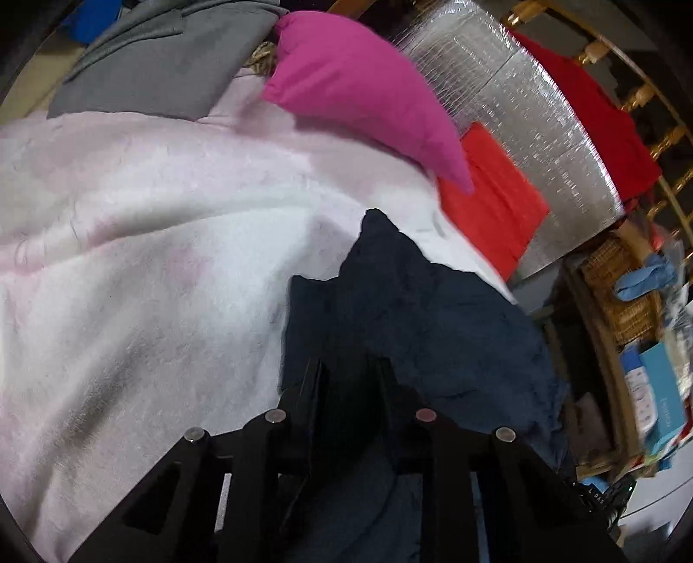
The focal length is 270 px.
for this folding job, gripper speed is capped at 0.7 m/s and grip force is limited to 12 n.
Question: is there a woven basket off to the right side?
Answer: yes, there's a brown woven basket on the right.

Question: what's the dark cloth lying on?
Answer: a bed with a pale cover

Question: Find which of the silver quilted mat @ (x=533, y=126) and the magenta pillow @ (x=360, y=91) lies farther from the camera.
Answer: the silver quilted mat

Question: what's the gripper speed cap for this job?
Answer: the gripper speed is capped at 0.7 m/s.

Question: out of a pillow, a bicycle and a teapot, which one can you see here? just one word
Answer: pillow

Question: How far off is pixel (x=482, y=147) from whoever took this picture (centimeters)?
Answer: 63.7 cm

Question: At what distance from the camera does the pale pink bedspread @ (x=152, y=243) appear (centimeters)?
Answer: 14.7 cm

